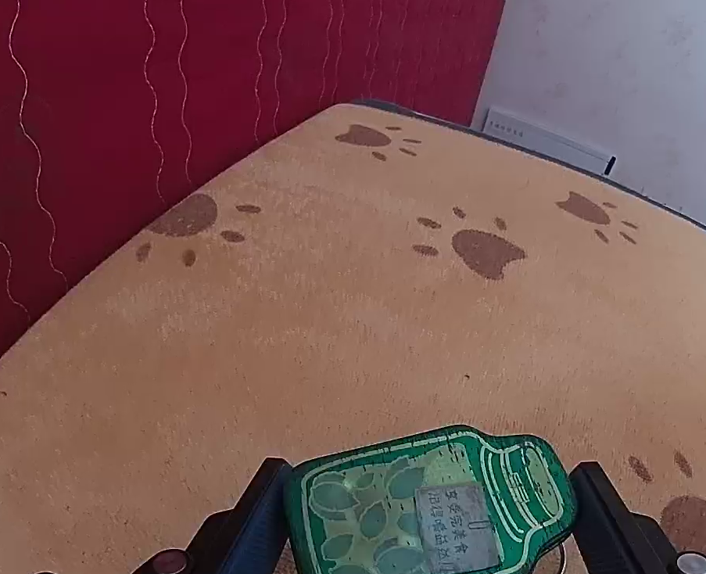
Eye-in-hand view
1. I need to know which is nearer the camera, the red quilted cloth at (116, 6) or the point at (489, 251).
the red quilted cloth at (116, 6)
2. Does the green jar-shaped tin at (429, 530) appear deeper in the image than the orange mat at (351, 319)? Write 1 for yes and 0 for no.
0
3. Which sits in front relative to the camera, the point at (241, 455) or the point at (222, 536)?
the point at (222, 536)
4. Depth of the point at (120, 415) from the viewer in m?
0.146 m
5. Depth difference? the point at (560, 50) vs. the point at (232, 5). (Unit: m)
0.929 m
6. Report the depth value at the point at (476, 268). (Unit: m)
0.232 m
